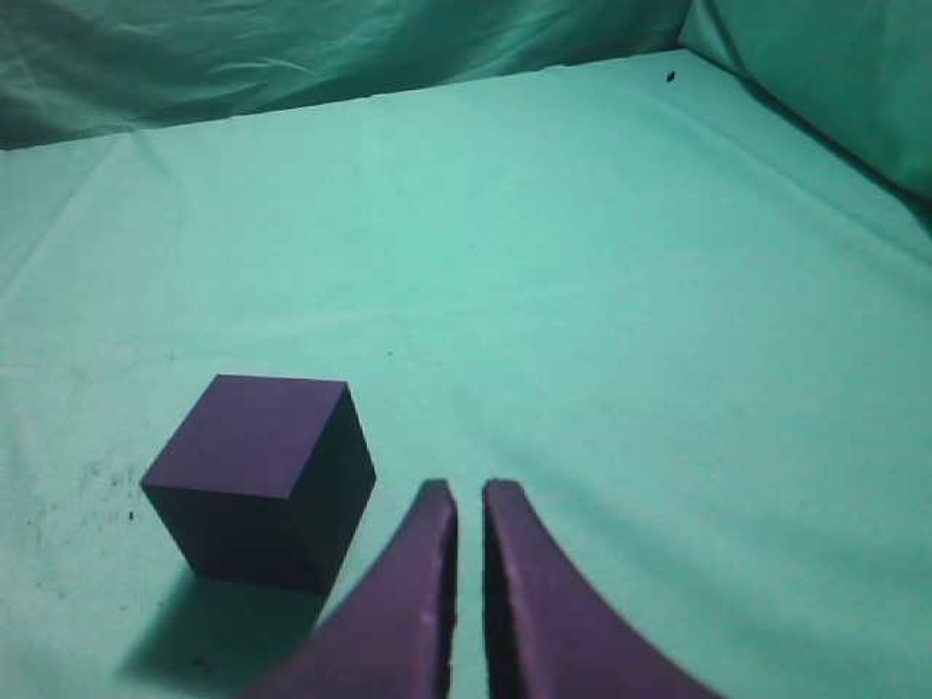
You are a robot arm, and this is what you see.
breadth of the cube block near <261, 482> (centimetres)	8
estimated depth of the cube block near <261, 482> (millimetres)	227
